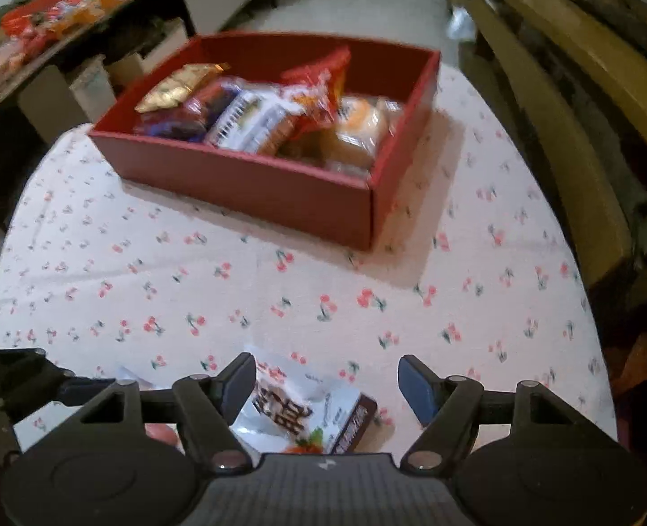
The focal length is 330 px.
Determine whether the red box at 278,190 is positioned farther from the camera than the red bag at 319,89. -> no
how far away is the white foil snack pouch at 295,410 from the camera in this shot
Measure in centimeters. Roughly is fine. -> 17 cm
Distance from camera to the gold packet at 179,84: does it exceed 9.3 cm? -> yes
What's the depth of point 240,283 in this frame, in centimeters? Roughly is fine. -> 22 cm
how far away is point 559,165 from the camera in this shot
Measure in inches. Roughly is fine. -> 10 in
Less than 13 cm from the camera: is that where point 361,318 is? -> no
